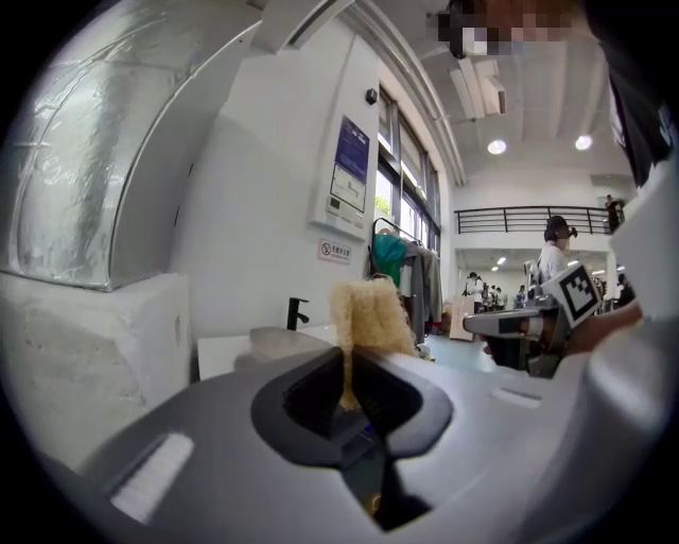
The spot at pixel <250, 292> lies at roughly 59.2 centimetres from the camera.
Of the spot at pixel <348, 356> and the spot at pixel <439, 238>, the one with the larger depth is the spot at pixel <439, 238>.
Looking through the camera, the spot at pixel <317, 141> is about 77.1 centimetres away.
